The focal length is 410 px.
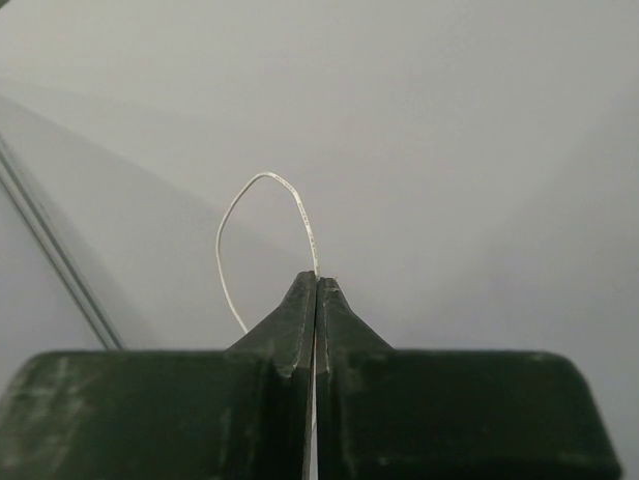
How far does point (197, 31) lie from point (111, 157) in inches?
10.01

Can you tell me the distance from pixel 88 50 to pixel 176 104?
151 millimetres

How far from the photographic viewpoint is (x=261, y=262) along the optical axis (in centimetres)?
58.1

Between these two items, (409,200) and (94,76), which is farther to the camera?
(94,76)

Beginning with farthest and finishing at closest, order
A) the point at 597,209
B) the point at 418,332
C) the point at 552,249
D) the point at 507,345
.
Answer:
the point at 418,332 > the point at 507,345 > the point at 552,249 > the point at 597,209

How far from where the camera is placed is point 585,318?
1.348 ft

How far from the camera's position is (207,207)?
577 millimetres

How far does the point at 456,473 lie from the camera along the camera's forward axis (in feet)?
0.096

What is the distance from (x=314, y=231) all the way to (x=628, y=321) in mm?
347

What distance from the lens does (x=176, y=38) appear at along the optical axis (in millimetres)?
482

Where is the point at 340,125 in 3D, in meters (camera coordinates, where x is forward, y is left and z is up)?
(0.443, -0.023, 0.125)

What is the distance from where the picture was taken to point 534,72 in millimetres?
344

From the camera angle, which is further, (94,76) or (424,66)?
(94,76)

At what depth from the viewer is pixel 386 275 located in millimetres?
496

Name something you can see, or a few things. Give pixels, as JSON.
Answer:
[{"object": "thin white cable", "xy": [230, 210]}]

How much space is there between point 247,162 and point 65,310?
51.8 centimetres

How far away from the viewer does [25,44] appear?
58.4cm

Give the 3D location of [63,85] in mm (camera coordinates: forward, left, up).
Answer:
(589, 373, 225)
